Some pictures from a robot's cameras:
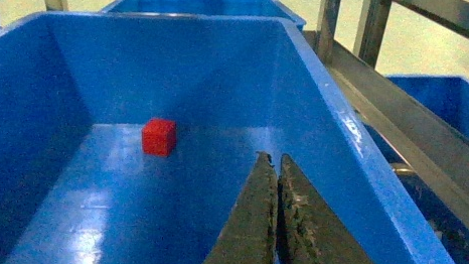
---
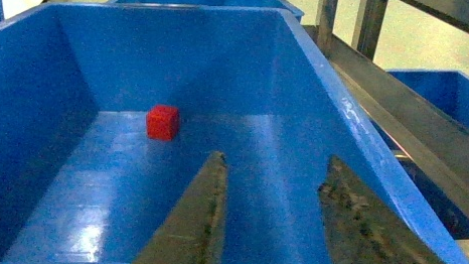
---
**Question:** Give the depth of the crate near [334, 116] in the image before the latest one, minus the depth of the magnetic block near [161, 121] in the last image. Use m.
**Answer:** -0.269 meters

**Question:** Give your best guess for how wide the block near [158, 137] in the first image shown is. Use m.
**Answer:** 0.045 meters

